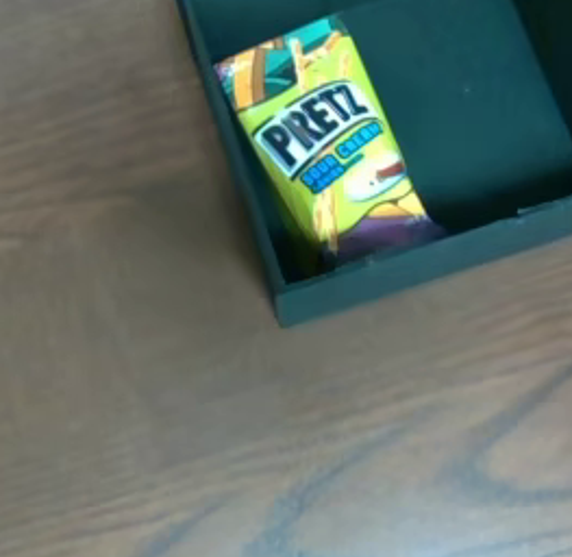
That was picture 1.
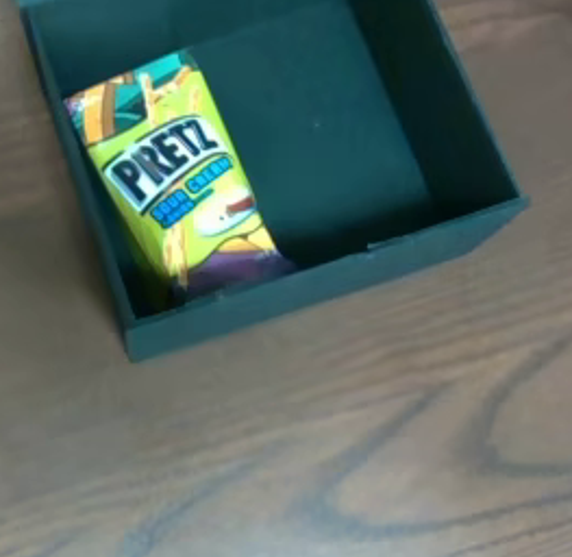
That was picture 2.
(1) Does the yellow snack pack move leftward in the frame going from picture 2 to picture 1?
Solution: no
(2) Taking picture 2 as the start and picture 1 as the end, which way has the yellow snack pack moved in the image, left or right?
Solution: right
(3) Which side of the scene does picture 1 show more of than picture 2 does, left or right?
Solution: left
